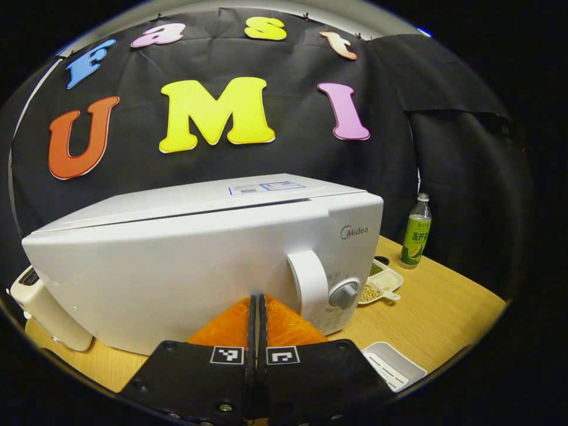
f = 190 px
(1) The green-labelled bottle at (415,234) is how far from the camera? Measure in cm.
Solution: 35.0
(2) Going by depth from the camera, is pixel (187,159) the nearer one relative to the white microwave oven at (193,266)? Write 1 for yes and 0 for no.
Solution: 0
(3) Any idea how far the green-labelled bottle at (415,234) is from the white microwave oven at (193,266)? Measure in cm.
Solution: 43.1
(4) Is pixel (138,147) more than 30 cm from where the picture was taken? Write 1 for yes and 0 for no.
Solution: 1
